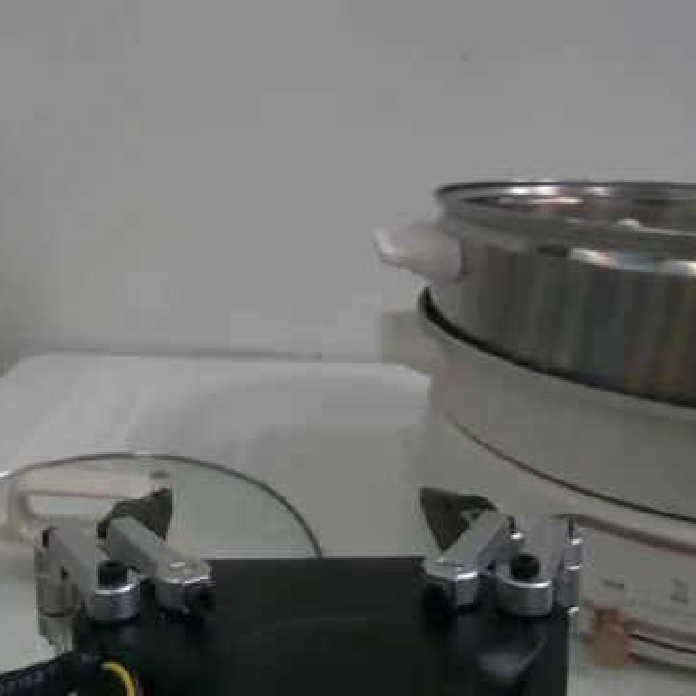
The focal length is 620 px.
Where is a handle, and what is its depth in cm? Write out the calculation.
Position in the image: (418, 250)
Endpoints: (377, 251), (460, 251)
Apparent size = 460 - 377 = 83 px
Real size ≈ 4.6 cm
Depth = focal length × real size / apparent size = 620 × 4.6 / 83 = 34.4 cm
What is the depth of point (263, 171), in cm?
65.5
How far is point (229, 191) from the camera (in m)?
0.665
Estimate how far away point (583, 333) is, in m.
0.284
